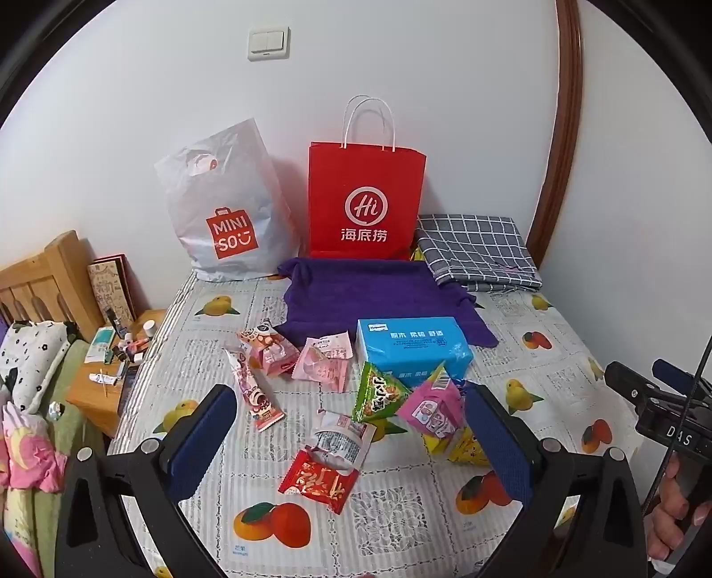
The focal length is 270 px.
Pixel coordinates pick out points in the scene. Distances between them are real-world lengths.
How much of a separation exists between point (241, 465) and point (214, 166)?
0.445 metres

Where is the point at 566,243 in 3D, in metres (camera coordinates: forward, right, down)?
(0.616, 0.643, -0.197)

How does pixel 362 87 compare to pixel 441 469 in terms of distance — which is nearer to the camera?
pixel 441 469

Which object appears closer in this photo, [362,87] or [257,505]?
[257,505]

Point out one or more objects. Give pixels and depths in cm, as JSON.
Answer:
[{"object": "red bag", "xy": [365, 200], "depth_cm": 50.6}, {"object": "grey checked cloth", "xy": [474, 248], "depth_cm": 63.0}, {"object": "white bag", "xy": [224, 208], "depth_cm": 44.3}, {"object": "purple towel", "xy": [369, 298], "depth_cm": 53.0}, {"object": "blue tissue pack", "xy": [411, 349], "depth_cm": 35.3}]

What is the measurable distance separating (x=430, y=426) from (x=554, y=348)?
38.0 centimetres

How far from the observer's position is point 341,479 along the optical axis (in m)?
0.247

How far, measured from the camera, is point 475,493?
245 millimetres

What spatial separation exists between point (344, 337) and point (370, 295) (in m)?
0.153

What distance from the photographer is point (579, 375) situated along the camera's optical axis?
38.3 centimetres

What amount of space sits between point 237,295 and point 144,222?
39.2 cm

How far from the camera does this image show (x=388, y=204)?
0.517 meters

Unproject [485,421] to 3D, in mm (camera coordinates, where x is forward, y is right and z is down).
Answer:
(88, 50, 43)

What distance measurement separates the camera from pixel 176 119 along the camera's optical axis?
1.351ft

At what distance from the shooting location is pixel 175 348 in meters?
0.386

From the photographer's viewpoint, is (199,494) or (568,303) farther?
(568,303)

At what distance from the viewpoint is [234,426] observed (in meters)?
0.301

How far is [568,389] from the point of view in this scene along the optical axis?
0.360 m
